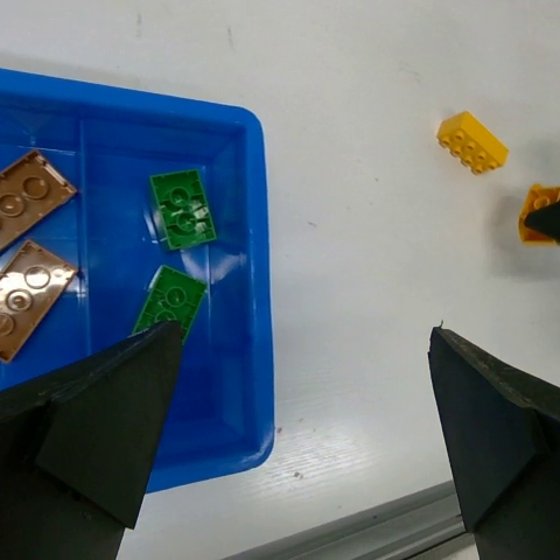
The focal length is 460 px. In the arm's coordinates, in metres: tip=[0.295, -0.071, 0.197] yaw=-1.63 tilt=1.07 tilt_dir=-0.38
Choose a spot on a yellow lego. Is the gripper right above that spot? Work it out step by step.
Yellow lego: at (469, 142)
Spot straight below the gripper: (175, 330)
Gap right in the picture ≈ 0.251 m
Gap up in the picture ≈ 0.174 m
Picture right, in the arm's axes = (cos(yaw), sin(yaw)) = (cos(-1.63), sin(-1.63)) = (-0.059, -0.998)
Picture up, in the arm's axes = (-sin(yaw), cos(yaw)) = (0.998, -0.059)
Move = gap right · picture right + gap up · picture up = 0.251 · (-0.059, -0.998) + 0.174 · (0.998, -0.059) = (0.159, -0.261) m
Goal = tip + move = (0.295, -0.071) + (0.159, -0.261) = (0.454, -0.332) m
Length of the move = √(0.159² + (-0.261)²) = 0.306 m
Lined up (within 0.02 m)? 0.306 ≥ 0.02, so no
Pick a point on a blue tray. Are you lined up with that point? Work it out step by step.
Blue tray: at (109, 137)
Spot straight below the gripper: (175, 330)
Gap right in the picture ≈ -0.051 m
Gap up in the picture ≈ 0.108 m
Picture right, in the arm's axes = (cos(yaw), sin(yaw)) = (cos(-1.63), sin(-1.63)) = (-0.059, -0.998)
Picture up, in the arm's axes = (-sin(yaw), cos(yaw)) = (0.998, -0.059)
Move = gap right · picture right + gap up · picture up = -0.051 · (-0.059, -0.998) + 0.108 · (0.998, -0.059) = (0.111, 0.045) m
Goal = tip + move = (0.295, -0.071) + (0.111, 0.045) = (0.406, -0.026) m
Length of the move = √(0.111² + 0.045²) = 0.120 m
Lined up (within 0.02 m)? 0.120 ≥ 0.02, so no
